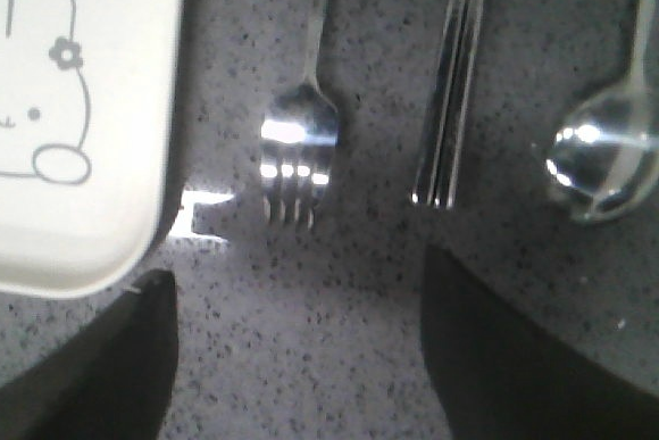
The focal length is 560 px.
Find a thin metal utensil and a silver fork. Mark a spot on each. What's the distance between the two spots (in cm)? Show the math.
Thin metal utensil: pixel (443, 138), depth ≈ 19.1 cm
Silver fork: pixel (299, 130), depth ≈ 19.2 cm
Offset in the image plane ≈ 4.9 cm
Depth offset = 19.2 − 19.1 = 0.1 cm
Straight-line distance = √(offset in the image plane² + depth offset²) = √(4.9² + 0.1²) = 4.9 cm
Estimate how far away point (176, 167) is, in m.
0.197
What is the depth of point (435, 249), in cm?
19.3
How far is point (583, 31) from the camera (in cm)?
18.7
